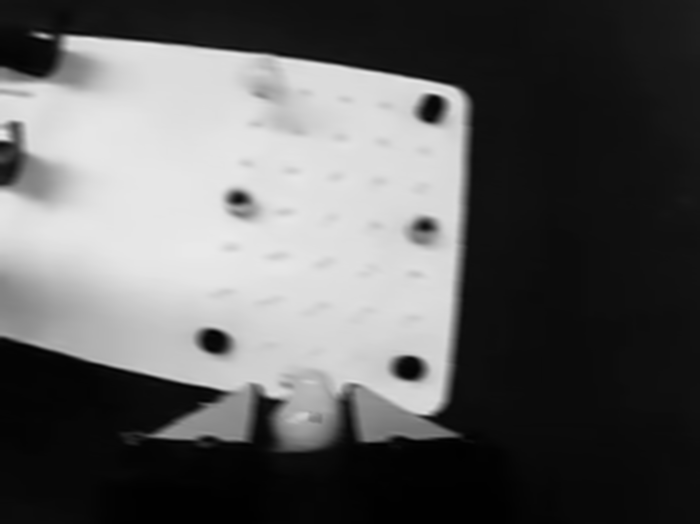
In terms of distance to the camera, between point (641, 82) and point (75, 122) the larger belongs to point (641, 82).
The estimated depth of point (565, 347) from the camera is 23.9 centimetres.
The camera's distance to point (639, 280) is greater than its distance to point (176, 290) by 3.5 centimetres.
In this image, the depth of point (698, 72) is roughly 29.1 centimetres.
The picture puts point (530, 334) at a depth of 23.8 centimetres.
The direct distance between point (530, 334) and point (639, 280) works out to 7.4 centimetres.
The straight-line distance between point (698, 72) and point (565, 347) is 22.6 centimetres.
